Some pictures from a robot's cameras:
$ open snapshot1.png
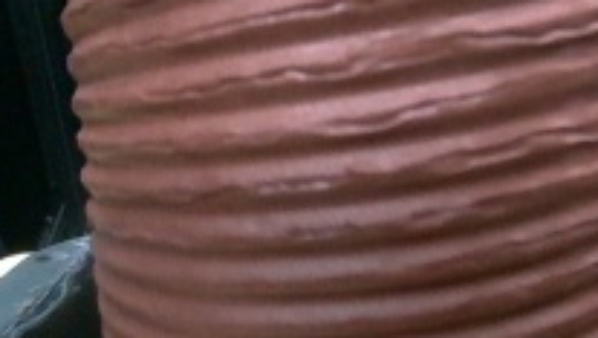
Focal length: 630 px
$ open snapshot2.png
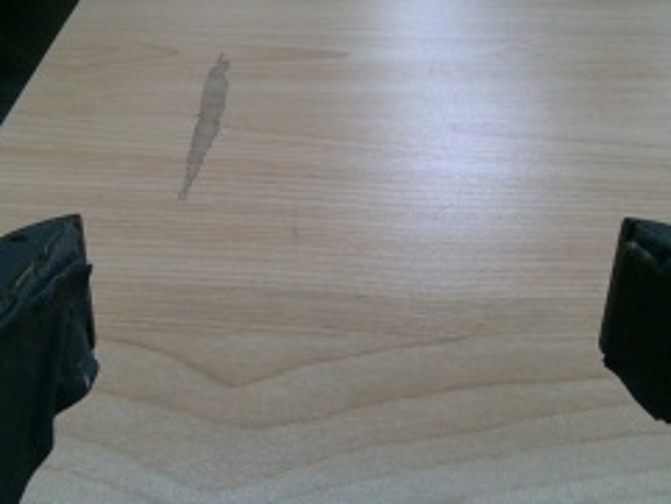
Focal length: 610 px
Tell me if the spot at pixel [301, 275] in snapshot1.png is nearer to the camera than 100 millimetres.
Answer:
Yes.
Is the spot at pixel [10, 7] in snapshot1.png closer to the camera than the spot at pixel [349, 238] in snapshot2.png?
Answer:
No.
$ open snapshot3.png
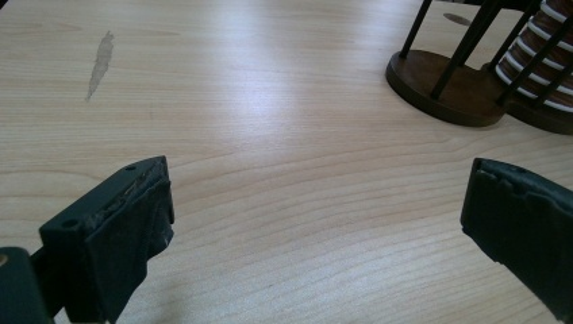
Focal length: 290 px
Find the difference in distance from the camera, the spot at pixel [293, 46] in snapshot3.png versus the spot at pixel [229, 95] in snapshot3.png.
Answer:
~73 millimetres.
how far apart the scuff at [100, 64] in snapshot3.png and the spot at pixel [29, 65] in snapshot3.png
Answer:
~39 millimetres.
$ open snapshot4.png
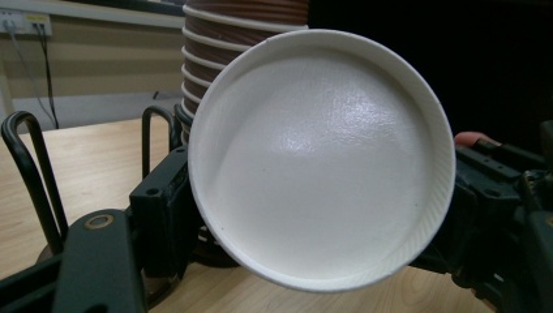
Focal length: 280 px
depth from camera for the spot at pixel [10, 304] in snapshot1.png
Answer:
~74 millimetres.
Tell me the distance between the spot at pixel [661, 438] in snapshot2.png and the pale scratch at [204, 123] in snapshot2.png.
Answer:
~166 millimetres.
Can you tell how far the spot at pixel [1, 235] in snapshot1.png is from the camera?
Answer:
~1388 millimetres.
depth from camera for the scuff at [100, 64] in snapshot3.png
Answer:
~200 millimetres.
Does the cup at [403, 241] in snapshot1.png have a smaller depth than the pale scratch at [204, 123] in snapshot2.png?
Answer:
Yes.
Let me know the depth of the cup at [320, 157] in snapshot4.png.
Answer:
~77 millimetres.
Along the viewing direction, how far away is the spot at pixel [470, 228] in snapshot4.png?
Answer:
~72 millimetres.
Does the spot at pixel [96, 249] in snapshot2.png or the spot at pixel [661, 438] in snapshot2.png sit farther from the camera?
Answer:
The spot at pixel [96, 249] in snapshot2.png.
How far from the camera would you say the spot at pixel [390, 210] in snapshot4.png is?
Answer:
~74 millimetres.
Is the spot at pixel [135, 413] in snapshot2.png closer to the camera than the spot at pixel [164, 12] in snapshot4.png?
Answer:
Yes.
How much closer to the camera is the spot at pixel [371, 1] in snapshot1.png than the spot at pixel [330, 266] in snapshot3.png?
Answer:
78 millimetres.
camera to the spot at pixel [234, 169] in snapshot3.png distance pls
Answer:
~157 millimetres.
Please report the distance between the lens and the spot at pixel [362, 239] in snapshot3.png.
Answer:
~141 millimetres.
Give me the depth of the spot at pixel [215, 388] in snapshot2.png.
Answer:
~139 millimetres.
